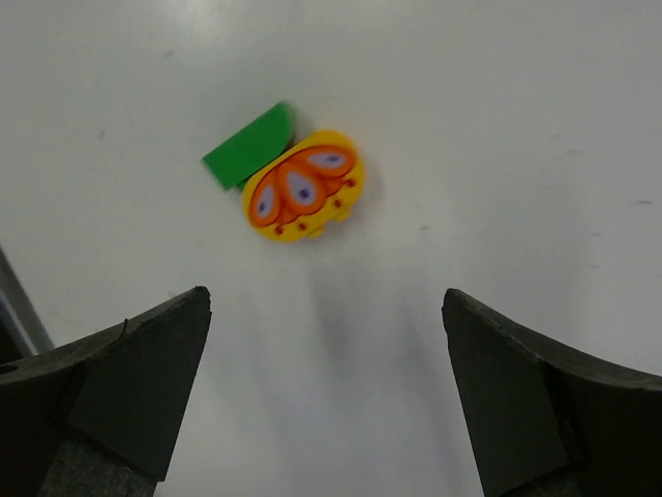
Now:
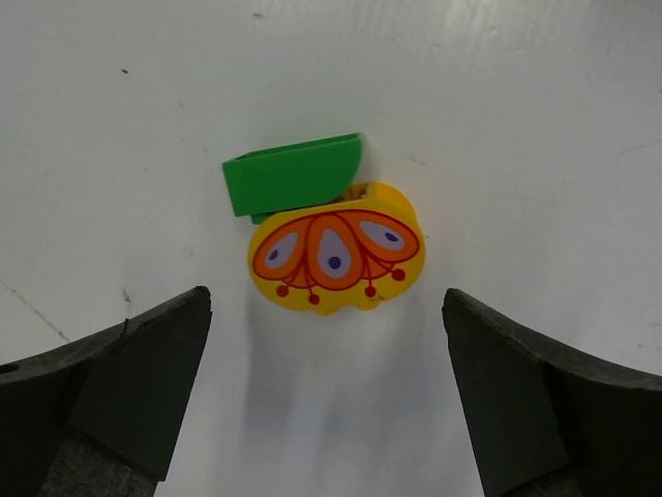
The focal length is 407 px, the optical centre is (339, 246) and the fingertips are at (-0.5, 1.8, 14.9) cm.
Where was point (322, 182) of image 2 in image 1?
[270, 142]
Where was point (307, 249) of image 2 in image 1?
[282, 192]
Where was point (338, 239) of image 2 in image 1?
[299, 175]
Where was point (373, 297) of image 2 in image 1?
[342, 206]
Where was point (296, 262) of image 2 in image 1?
[278, 205]
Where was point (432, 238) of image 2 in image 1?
[367, 148]
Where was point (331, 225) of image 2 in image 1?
[290, 168]
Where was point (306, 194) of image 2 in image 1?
[264, 154]
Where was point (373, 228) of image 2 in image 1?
[318, 157]
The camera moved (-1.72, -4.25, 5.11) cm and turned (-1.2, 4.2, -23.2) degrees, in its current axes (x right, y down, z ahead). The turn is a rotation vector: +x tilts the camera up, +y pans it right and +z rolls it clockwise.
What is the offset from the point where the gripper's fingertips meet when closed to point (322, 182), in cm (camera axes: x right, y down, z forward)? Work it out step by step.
In image 1: (270, 142)
Lens distortion: small
Without the rotation = (270, 142) rotated by (1.2, -4.2, 23.2) degrees = (289, 107)
Parallax in y = 107 - 182 = -75 px
Pixels from centre = 107 - 246 = -139 px
Depth = (focal length × move down - pixels from centre × move ahead) / parallax = (407 × (-4.25) - (-139) × 5.11) / (-75) = (-1729.75 - (-710.29)) / (-75) = -1019.46 / (-75) = 13.6 cm
Right of the camera = (x - centre x) × depth / focal length = (322 - 339) × 13.6 / 407 = -0.6 cm
Down from the camera = (y - centre y) × depth / focal length = (182 - 246) × 13.6 / 407 = -2.1 cm
From the fingertips = (right, down, depth) - fingertips = (-0.6, -2.1, 13.6) - (-0.5, 1.8, 14.9) = (-0.1, -3.9, -1.3) cm
Between the fingers? no
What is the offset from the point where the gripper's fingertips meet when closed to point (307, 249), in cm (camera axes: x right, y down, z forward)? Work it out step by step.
In image 1: (282, 192)
Lens distortion: small
Without the rotation = (282, 192) rotated by (1.2, -4.2, 23.2) degrees = (280, 159)
Parallax in y = 159 - 249 = -90 px
Pixels from centre = 159 - 246 = -87 px
Depth = (focal length × move down - pixels from centre × move ahead) / parallax = (407 × (-4.25) - (-87) × 5.11) / (-90) = (-1729.75 - (-444.57)) / (-90) = -1285.18 / (-90) = 14.3 cm
Right of the camera = (x - centre x) × depth / focal length = (307 - 339) × 14.3 / 407 = -1.1 cm
Down from the camera = (y - centre y) × depth / focal length = (249 - 246) × 14.3 / 407 = 0.1 cm
From the fingertips = (right, down, depth) - fingertips = (-1.1, 0.1, 14.3) - (-0.5, 1.8, 14.9) = (-0.6, -1.7, -0.6) cm
Between the fingers? maybe
